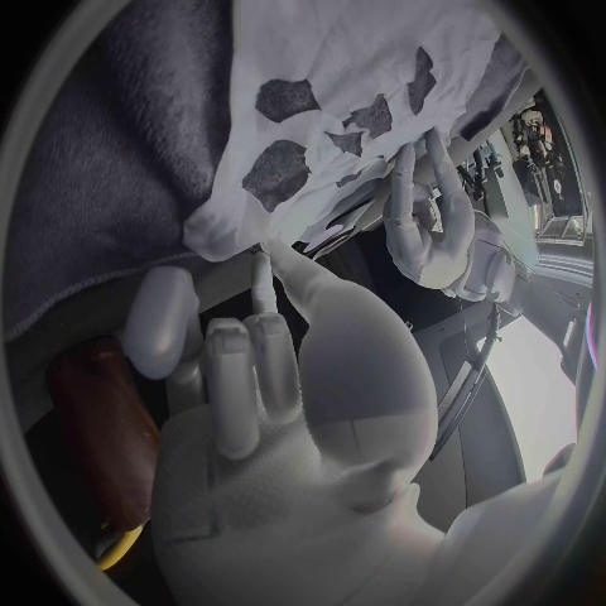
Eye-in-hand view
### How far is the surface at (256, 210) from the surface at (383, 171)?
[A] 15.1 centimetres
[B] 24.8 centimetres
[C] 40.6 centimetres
A

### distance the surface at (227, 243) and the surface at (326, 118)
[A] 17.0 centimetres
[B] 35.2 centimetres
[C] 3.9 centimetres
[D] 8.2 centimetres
D

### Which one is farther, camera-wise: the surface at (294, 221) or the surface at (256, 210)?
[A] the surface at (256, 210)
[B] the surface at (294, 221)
B

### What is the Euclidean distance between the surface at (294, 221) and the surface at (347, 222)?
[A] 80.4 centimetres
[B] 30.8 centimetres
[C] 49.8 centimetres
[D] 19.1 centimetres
D

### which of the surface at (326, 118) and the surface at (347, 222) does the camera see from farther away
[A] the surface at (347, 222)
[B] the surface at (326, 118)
A

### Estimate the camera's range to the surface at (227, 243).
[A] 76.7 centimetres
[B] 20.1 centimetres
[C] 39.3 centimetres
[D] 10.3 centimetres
D

